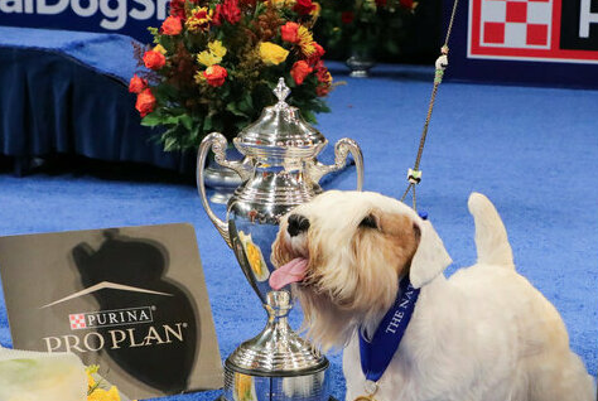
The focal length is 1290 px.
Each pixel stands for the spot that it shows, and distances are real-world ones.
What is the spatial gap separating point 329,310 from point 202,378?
0.73 meters

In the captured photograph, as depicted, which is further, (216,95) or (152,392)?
(216,95)

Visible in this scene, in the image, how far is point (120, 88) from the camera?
487 cm

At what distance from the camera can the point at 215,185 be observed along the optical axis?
4.54 m

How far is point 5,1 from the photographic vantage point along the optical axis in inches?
303

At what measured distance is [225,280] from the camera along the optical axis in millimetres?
3591

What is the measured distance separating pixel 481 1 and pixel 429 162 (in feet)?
8.47

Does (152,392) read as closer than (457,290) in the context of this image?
No

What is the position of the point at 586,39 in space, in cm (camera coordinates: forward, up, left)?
(758, 95, -170)

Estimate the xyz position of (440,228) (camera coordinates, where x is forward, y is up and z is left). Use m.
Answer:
(4.19, -0.09, -0.46)

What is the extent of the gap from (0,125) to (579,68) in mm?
3852

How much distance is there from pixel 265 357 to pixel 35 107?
107 inches

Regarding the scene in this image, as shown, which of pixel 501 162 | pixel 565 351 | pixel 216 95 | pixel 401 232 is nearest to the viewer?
pixel 401 232

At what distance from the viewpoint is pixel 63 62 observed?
4.92 m

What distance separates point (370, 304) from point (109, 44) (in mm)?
3420

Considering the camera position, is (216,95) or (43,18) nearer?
(216,95)

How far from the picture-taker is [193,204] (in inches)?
182

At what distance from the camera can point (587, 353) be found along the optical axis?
2.94 metres

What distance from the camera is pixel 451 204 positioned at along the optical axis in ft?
15.0

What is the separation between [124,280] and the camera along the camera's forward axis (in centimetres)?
276

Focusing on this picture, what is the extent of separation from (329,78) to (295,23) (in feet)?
0.73

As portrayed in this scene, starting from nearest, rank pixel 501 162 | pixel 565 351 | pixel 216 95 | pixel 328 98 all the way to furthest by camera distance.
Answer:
pixel 565 351 < pixel 216 95 < pixel 501 162 < pixel 328 98

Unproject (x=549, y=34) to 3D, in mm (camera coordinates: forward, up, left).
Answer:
(7644, 989, -1488)
